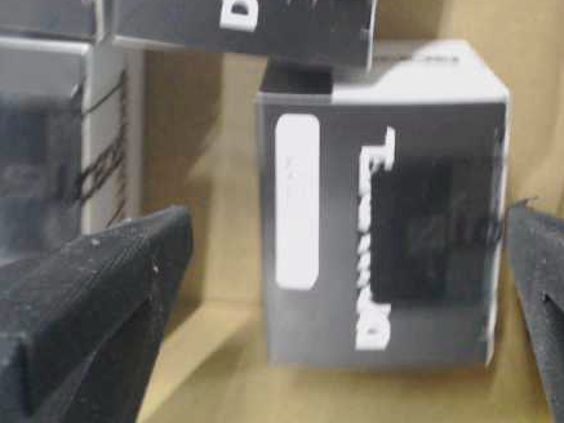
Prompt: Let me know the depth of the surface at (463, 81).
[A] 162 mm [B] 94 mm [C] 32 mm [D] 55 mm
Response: [A]

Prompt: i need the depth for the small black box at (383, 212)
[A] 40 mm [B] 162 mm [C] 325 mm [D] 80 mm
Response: [B]

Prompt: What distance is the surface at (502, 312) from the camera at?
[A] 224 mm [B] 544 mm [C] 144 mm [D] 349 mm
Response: [A]

